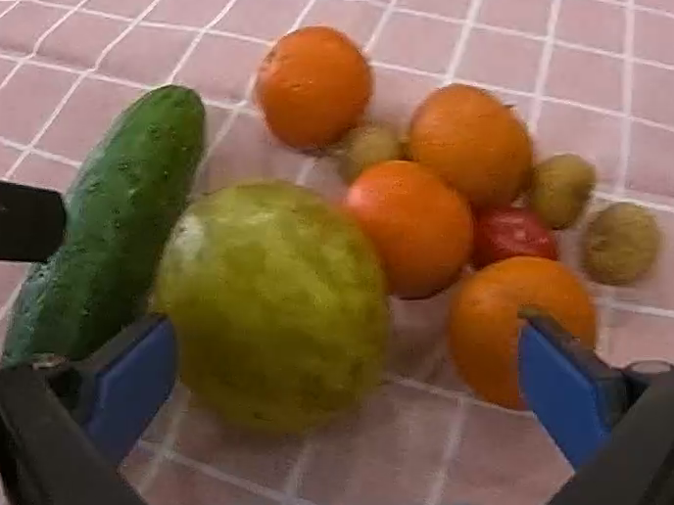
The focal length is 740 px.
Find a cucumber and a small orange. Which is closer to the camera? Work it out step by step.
Cucumber: at (128, 194), depth ≈ 22.5 cm
Small orange: at (483, 322), depth ≈ 19.4 cm
Compare the depths: 19.4 < 22.5
Closer: small orange
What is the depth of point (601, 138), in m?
0.284
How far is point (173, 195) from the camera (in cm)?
24.1
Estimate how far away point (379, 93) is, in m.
0.304
